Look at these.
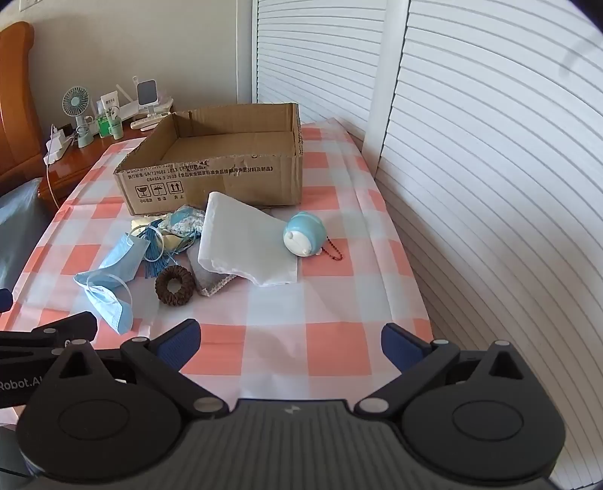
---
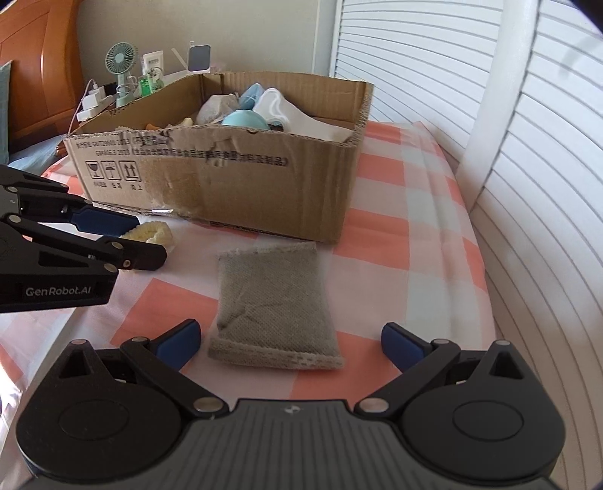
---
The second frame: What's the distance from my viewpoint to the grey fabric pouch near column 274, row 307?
Roughly 152 mm

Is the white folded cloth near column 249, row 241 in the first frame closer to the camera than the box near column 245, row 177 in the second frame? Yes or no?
No

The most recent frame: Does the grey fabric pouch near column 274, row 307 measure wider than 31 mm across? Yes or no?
Yes

